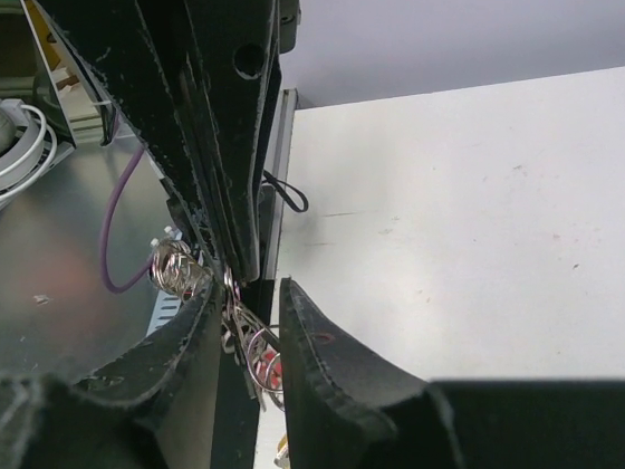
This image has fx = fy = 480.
Give me the range from the camera to the spot at (279, 229). I need it in inches. A rough figure will do. Say it as you would aloud.
Twenty-one inches
How much farther into the scene does the spot at (145, 176) lie than the spot at (467, 298), in inches? A rough figure will do. Say it as you would aloud.
Eight inches
nearer the camera? the spot at (468, 151) or the spot at (614, 373)
The spot at (614, 373)
The spot at (500, 75) to the spot at (467, 298), how far, in inches? A rough figure will do. Say it as you would aloud.
Fifteen inches
Which is closer to where the photo was taken from, the spot at (574, 304) or the spot at (500, 75)?
The spot at (574, 304)
